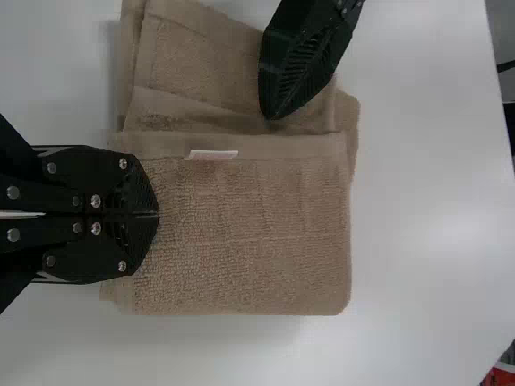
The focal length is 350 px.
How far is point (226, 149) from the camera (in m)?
0.238
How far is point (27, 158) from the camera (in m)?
0.115
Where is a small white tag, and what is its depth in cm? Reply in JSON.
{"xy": [198, 156], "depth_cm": 22.7}
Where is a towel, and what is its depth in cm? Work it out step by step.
Pixel: (252, 241)
Opposite edges: (224, 312), (239, 23)
Apparent size = √((239 − 224)² + (312 − 23)²) = 289 px
True size ≈ 21.1 cm
Distance from the camera = focal length × true size ÷ apparent size = 350 × 21.1 ÷ 289 = 25.6 cm
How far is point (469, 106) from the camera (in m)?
0.501
